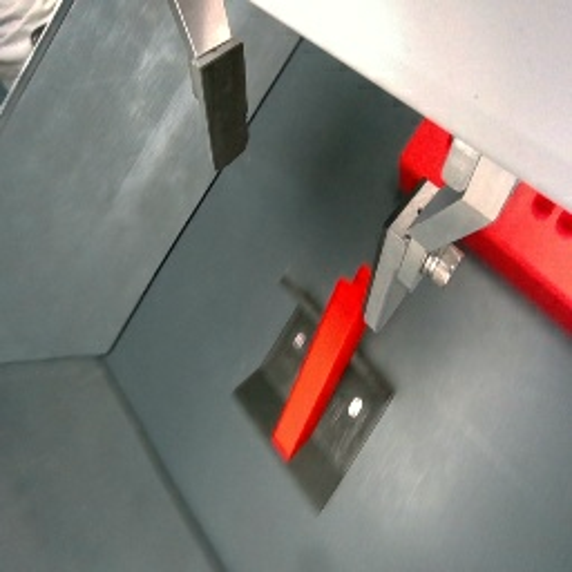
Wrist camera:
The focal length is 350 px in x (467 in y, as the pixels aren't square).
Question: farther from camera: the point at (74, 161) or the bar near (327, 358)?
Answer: The point at (74, 161)

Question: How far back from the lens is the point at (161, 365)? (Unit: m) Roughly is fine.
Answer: 0.43 m

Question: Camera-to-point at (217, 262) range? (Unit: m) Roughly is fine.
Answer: 0.43 m

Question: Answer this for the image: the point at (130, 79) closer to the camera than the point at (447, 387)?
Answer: No

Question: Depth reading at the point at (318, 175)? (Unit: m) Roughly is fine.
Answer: 0.40 m

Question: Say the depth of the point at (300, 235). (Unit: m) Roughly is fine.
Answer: 0.40 m

